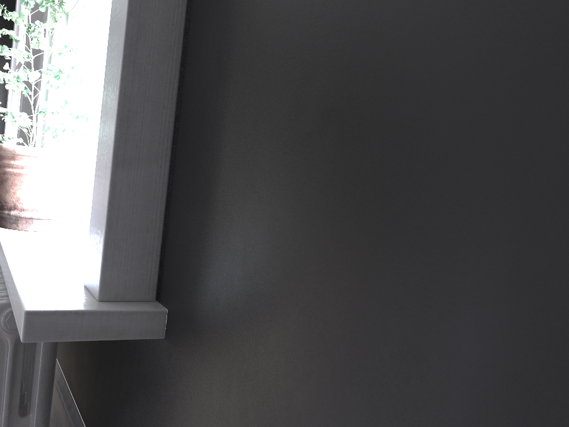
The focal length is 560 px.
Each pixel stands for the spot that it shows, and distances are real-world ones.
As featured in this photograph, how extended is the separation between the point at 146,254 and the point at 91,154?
172cm

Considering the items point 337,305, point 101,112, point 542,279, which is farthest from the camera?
point 101,112

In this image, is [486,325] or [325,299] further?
[325,299]

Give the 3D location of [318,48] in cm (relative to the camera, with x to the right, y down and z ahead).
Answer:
(5, -23, 79)

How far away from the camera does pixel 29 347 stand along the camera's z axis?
5.75 ft

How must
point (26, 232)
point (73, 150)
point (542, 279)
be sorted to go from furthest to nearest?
point (73, 150) → point (26, 232) → point (542, 279)

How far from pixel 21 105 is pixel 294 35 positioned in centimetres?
329

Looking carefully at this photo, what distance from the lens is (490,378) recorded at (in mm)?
495

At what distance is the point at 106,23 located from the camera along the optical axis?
110 inches

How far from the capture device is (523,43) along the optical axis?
494 millimetres

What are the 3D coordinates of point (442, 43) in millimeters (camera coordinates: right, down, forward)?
(162, -174, 579)

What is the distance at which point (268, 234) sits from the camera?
870 mm

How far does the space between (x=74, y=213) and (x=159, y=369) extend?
69.5 inches

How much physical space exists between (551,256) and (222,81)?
762 millimetres

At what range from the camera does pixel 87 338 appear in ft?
3.84

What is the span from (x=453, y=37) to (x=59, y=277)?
1.22 metres

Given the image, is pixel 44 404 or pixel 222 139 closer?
pixel 222 139

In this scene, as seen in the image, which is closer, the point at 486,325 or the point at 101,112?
the point at 486,325

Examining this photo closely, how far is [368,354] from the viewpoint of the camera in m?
0.64

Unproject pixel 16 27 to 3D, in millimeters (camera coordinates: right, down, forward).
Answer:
(-2417, -1677, 5022)

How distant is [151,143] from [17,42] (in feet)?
4.81

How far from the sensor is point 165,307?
1264 mm

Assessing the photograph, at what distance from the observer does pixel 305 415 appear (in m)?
0.74
